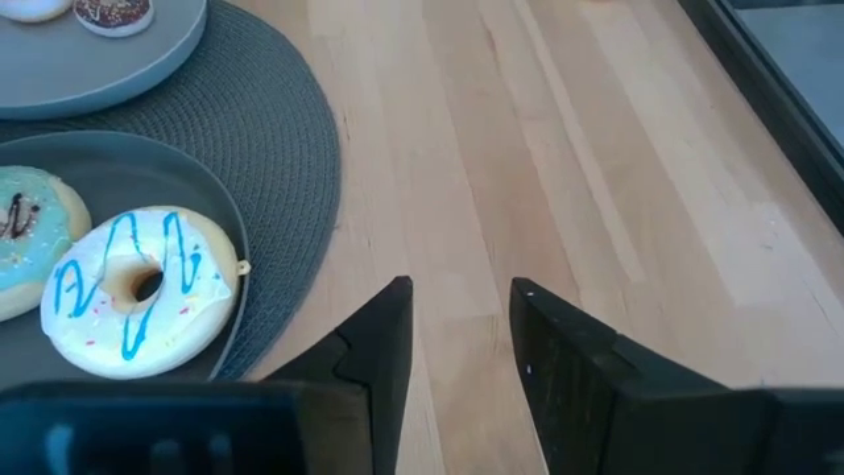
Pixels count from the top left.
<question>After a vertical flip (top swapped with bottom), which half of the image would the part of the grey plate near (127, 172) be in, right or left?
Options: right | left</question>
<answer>left</answer>
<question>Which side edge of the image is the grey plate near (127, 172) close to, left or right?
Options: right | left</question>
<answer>left</answer>
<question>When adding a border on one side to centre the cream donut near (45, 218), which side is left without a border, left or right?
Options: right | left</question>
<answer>right</answer>
